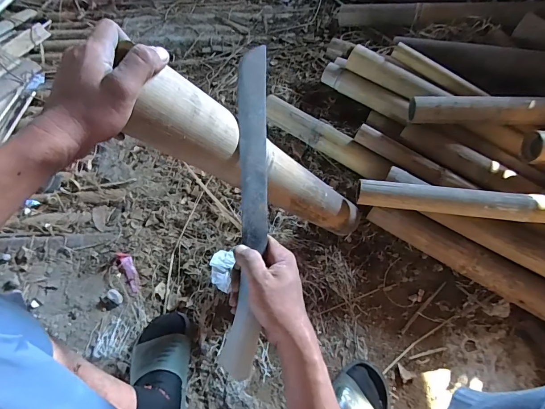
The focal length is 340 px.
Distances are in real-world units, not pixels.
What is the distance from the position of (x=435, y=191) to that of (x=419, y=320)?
0.28 m

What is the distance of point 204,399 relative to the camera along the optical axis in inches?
26.72

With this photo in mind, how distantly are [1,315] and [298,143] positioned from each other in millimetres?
759

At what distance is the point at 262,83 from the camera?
435 mm

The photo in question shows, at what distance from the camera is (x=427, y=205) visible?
0.70 m

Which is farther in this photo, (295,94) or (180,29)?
(180,29)

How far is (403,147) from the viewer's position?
0.82 metres

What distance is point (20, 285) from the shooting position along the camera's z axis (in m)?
0.80

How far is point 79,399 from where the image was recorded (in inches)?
14.08

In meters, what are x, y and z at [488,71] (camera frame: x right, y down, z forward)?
(0.609, -0.375, 0.950)

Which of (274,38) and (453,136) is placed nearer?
(453,136)

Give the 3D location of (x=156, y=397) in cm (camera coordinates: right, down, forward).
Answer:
(-19.7, 32.7, 57.3)

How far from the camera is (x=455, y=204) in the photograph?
0.68m

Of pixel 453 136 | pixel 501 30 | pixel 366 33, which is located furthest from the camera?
pixel 366 33

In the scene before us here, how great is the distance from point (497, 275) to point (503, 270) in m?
0.02

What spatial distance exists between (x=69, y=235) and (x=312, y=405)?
0.78 meters

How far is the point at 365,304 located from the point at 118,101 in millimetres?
644

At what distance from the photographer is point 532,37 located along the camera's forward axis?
100.7 cm

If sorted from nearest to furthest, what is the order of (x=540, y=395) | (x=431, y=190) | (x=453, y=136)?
(x=540, y=395), (x=431, y=190), (x=453, y=136)

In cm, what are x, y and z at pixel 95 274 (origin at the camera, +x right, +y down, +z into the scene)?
(-43.2, 17.1, 82.4)

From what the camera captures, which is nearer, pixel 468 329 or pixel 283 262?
pixel 283 262

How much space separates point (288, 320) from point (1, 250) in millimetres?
851

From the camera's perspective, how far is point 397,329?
726 millimetres
